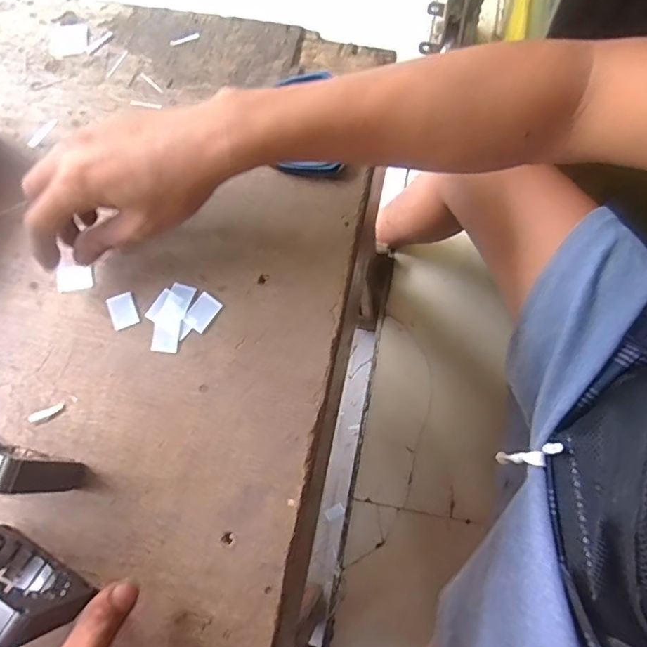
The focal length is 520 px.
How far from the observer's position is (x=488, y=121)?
0.31 metres

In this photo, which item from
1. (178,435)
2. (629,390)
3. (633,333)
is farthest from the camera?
(633,333)

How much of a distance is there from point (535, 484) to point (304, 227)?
0.985 ft

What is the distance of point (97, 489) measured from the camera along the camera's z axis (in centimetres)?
36.5

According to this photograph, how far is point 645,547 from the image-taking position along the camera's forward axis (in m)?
0.36

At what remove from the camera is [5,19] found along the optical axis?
486mm

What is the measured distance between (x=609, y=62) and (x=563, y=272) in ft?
0.83

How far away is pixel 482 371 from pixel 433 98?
59.5cm

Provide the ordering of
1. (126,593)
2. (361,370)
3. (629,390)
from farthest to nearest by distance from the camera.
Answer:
(361,370), (629,390), (126,593)

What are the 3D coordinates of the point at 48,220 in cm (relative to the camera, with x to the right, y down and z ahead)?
(-16.7, -6.4, 33.0)

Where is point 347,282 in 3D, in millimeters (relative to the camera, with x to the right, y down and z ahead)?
(19, -32, 388)

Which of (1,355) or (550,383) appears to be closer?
(1,355)

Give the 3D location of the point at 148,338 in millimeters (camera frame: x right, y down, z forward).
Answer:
(-124, 9, 388)

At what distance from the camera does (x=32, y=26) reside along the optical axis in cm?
47.9

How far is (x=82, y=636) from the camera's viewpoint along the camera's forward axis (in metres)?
0.28

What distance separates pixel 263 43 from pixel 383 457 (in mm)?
603

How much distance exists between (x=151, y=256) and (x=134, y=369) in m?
0.09

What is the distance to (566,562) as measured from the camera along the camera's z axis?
1.377ft

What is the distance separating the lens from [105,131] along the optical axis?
32.6 centimetres

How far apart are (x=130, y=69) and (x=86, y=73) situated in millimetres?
38

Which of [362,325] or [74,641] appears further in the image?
[362,325]

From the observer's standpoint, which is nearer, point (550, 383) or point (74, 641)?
point (74, 641)

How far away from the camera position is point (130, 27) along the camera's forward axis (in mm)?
469
